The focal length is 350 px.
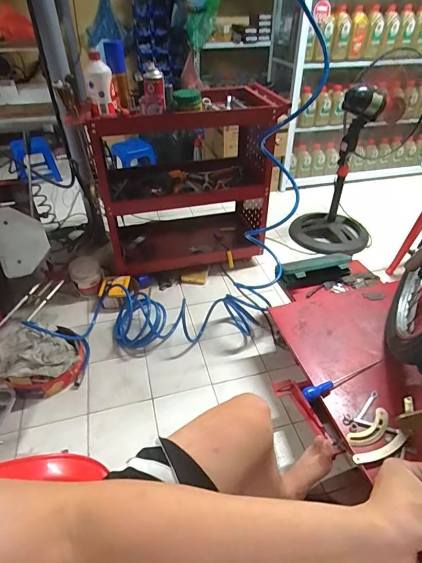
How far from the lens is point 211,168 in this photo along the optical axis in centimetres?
153.2

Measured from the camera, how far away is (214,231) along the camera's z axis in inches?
67.34

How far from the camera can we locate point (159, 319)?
1.294m

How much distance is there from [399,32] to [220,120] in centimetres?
107.0

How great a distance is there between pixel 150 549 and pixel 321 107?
76.95 inches

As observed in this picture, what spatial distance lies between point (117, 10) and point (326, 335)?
82.35 inches

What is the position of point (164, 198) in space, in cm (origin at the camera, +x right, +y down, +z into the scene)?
(-16.8, -30.4, 129.7)

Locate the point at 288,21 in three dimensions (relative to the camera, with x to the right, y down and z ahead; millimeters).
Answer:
(370, -1243, 1695)

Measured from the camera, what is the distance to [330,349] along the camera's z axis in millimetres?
1059

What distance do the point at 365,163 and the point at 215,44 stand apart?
3.672 ft

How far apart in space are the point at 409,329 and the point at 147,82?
3.391ft

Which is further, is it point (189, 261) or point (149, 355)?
point (189, 261)

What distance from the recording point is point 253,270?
5.258 feet

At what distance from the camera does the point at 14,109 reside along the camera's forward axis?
196.1cm

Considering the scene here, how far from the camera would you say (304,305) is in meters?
1.195

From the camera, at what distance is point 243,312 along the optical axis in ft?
4.414

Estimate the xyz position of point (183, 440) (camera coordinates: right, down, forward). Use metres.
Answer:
(-0.038, 0.222, 0.496)

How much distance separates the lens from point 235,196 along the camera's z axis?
1.385 m

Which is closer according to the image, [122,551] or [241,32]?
[122,551]

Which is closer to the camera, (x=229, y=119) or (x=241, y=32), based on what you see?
(x=229, y=119)

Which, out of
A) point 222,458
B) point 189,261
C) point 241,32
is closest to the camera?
point 222,458

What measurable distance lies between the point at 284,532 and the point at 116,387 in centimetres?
97.0

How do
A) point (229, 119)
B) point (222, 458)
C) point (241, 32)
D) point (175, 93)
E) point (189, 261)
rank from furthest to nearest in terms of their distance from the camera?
point (241, 32), point (189, 261), point (229, 119), point (175, 93), point (222, 458)
